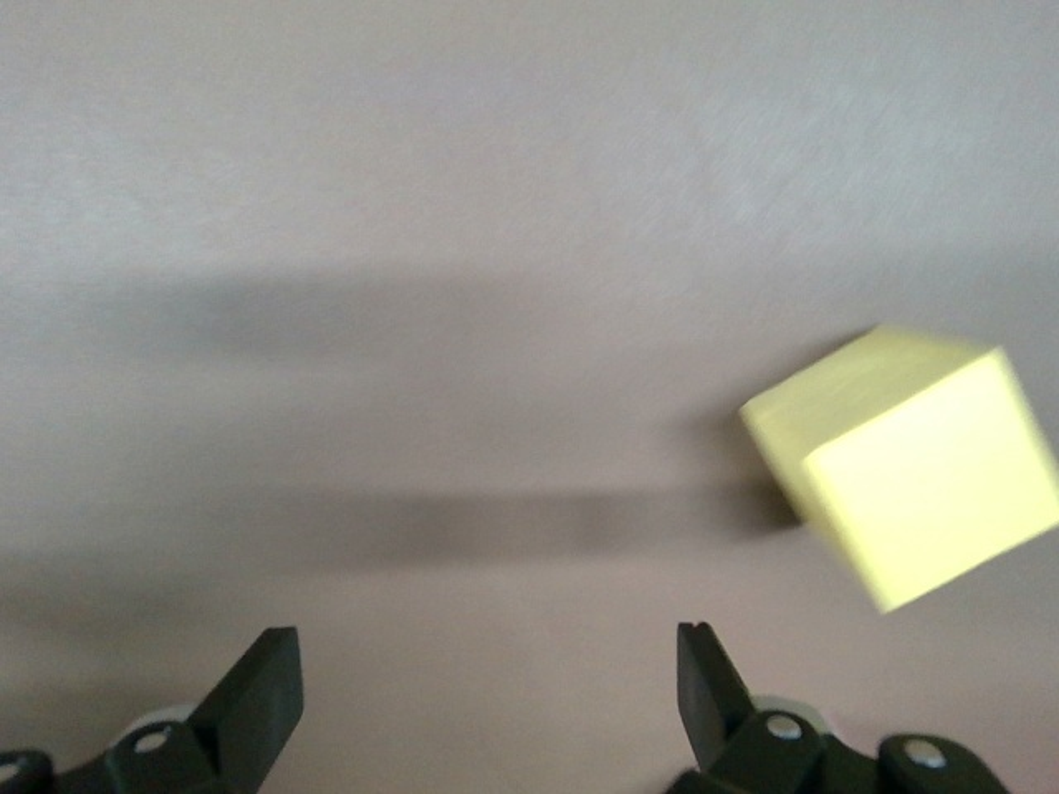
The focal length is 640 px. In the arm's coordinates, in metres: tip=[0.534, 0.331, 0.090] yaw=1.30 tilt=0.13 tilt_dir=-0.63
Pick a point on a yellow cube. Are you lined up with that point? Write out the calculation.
Yellow cube: pixel (900, 465)
Spot straight below the gripper: (514, 495)
Error right in the image ≈ 0.117 m
Error up in the image ≈ 0.034 m
Image right, in the arm's axes = (cos(yaw), sin(yaw)) = (cos(1.30), sin(1.30)) = (0.267, 0.964)
Image up, in the arm's axes = (-sin(yaw), cos(yaw)) = (-0.964, 0.267)
Move = error right × image right + error up × image up = 0.117 × (0.267, 0.964) + 0.034 × (-0.964, 0.267) = (-0.002, 0.122) m
New position = tip + move = (0.534, 0.331) + (-0.002, 0.122) = (0.532, 0.453) m
Length of the move = √((-0.002)² + 0.122²) = 0.122 m
Lined up (within 0.02 m)? 0.122 ≥ 0.02, so no
